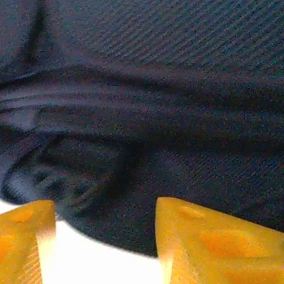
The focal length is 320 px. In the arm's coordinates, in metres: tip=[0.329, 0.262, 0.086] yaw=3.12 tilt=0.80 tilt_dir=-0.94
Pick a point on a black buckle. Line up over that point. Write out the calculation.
Black buckle: at (73, 171)
Spot straight below the gripper: (134, 205)
Error right in the picture ≈ -0.020 m
Error up in the picture ≈ 0.012 m
Picture right, in the arm's axes = (cos(yaw), sin(yaw)) = (cos(3.12), sin(3.12)) = (-1.000, 0.022)
Picture up, in the arm's axes = (-sin(yaw), cos(yaw)) = (-0.022, -1.000)
Move = error right * picture right + error up * picture up = -0.020 * (-1.000, 0.022) + 0.012 * (-0.022, -1.000) = (0.020, -0.012) m
Goal = tip + move = (0.329, 0.262) + (0.020, -0.012) = (0.349, 0.250) m
Distance to move = sqrt(0.020^2 + (-0.012)^2) = 0.023 m
Lined up to begin with (within 0.02 m)? 0.023 >= 0.02, so no
